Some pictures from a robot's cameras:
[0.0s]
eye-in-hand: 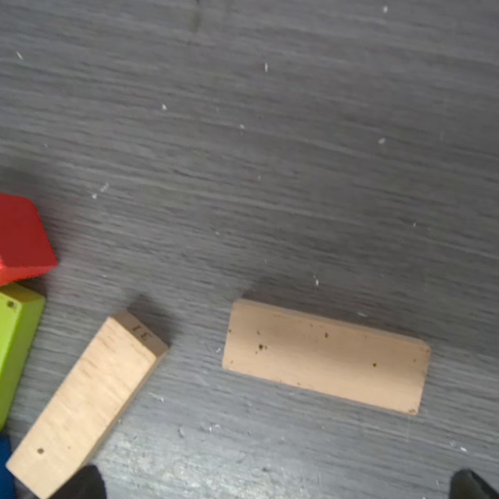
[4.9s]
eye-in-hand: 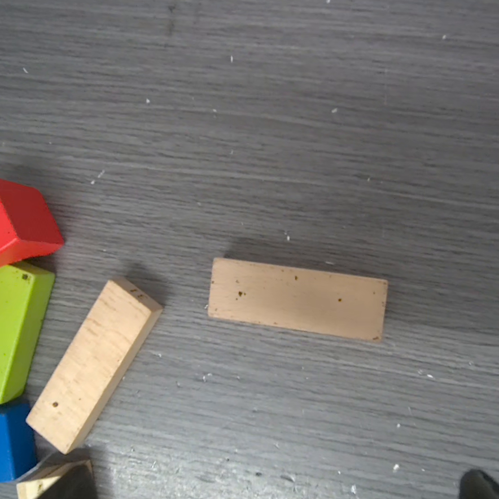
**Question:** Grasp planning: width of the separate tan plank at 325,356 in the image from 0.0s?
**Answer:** Looks like 1.0 inches.

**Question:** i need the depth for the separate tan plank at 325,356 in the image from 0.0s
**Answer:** I'd estimate 5.4 inches.

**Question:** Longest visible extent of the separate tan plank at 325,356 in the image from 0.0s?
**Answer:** I'd guess 2.9 inches.

